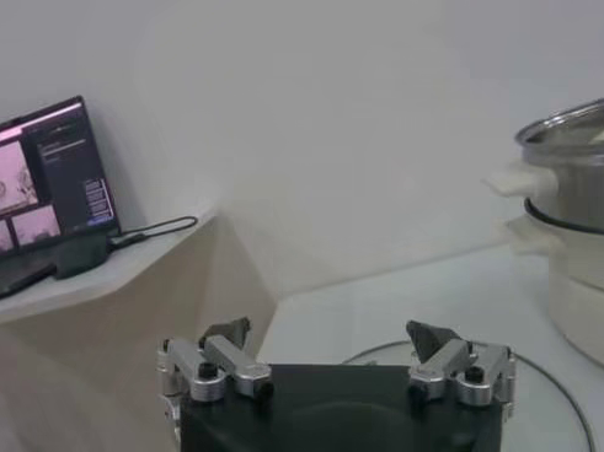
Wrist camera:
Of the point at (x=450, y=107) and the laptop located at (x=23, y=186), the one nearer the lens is the point at (x=450, y=107).
